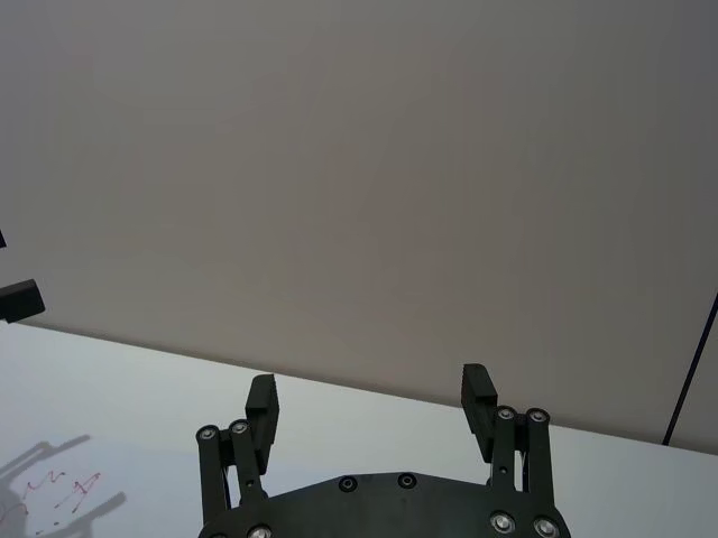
the depth at the point at (647,480)?
[a] 9.4 in [b] 14.4 in [c] 6.1 in
=> [b]
the depth at the point at (481,37)?
[a] 30.3 in [b] 66.5 in [c] 13.8 in
=> [c]
the depth at the point at (365,429)?
[a] 15.7 in [b] 9.3 in
=> [a]
the depth at the point at (244,120)?
[a] 2.4 in [b] 4.6 in [c] 8.7 in [d] 16.3 in
=> [d]
the depth at the point at (404,430)?
[a] 25.2 in [b] 15.7 in [c] 40.3 in [d] 64.5 in
=> [b]
the depth at the point at (421,443)?
[a] 15.3 in [b] 7.2 in
=> [a]
What's the camera's distance to the point at (514,242)?
[a] 2.7 in [b] 4.9 in [c] 8.8 in [d] 15.9 in
=> [d]
